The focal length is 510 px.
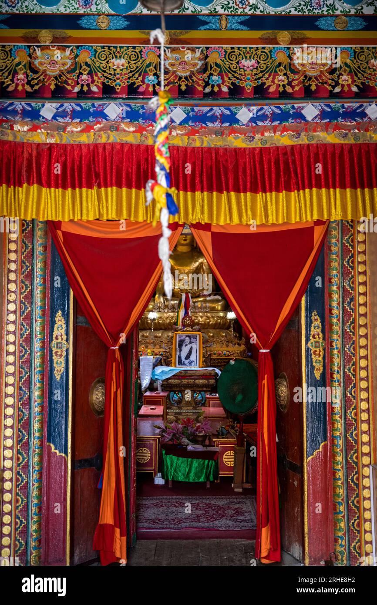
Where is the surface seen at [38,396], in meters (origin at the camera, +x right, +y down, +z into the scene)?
(-1.14, 0.72, 3.84)

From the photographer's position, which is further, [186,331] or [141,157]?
[186,331]

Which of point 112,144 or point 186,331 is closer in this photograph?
point 112,144

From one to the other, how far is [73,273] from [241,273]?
4.21 ft

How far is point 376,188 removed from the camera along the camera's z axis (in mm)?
3740

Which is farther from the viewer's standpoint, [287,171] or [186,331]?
[186,331]

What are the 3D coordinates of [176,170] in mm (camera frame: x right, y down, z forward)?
(-93, -986, 3789)

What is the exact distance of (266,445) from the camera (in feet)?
12.6

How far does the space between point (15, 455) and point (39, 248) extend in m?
1.57

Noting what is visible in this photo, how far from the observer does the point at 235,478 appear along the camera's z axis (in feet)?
18.6

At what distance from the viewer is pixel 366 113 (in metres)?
3.82

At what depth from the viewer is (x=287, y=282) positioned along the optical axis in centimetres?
389

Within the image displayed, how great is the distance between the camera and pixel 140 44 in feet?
12.4

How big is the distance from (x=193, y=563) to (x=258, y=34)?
4.11 metres

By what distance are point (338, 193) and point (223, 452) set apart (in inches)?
127

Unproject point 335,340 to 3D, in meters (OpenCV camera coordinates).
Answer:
(1.15, 0.30, 3.96)

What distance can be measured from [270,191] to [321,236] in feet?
1.72

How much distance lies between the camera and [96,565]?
3877 mm

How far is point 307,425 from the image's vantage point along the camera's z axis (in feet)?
12.7

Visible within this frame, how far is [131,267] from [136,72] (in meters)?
1.46

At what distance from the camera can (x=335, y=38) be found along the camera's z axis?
3.75m
